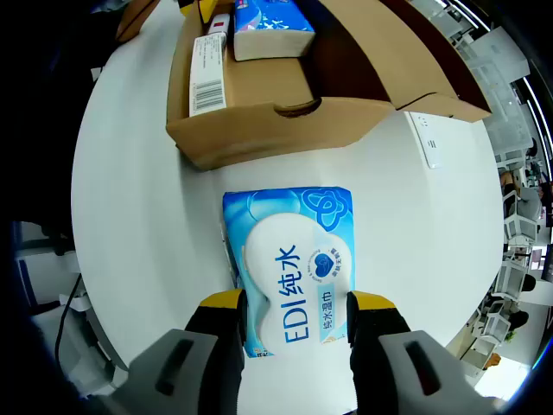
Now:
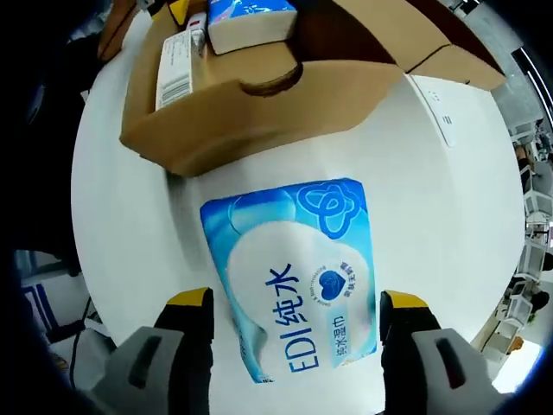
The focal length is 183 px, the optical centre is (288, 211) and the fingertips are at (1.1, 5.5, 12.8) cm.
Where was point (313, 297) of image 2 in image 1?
[309, 273]
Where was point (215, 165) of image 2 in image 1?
[232, 162]
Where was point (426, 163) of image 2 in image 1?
[408, 181]
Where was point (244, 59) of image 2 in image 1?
[261, 70]
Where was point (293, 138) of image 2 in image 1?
[300, 148]
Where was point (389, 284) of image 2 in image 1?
[365, 281]
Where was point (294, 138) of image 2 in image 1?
[301, 149]
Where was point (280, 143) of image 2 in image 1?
[289, 151]
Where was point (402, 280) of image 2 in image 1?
[377, 281]
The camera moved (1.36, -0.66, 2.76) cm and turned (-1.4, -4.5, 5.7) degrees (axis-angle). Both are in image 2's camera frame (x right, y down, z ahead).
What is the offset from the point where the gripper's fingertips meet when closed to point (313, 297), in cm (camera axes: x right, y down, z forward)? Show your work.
Match in image 1: (309, 273)
Lens distortion: too large to triangulate
Depth by eye ≈ 8.2 cm
Right of the camera ≈ 1.2 cm
Down from the camera ≈ 4.2 cm
From the fingertips = (right, down, depth) − fingertips = (1.2, 4.2, 8.2) − (1.1, 5.5, 12.8) = (0.1, -1.3, -4.6) cm
Between the fingers? maybe
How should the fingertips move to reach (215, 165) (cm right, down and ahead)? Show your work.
Match in image 1: (232, 162)
Lens distortion: small
Corrected for the turn = (232, 162) rotated by (1.4, 4.5, -5.7) degrees = (242, 163)
Disparity in x = 242 − 215 = 27 px
Pixels from centre = 242 − 288 = -46 px
Depth = (focal length × move right − pixels from centre × move ahead) / disparity = (183 × 1.36 − (-46) × 2.76) / 27 = (248.88 − (-126.96)) / 27 = 375.84 / 27 = 13.9 cm
Right of the camera ≈ -6.0 cm
Down from the camera ≈ -3.8 cm
From the fingertips = (right, down, depth) − fingertips = (-6.0, -3.8, 13.9) − (1.1, 5.5, 12.8) = (-7.1, -9.3, 1.1) cm
Between the fingers? no
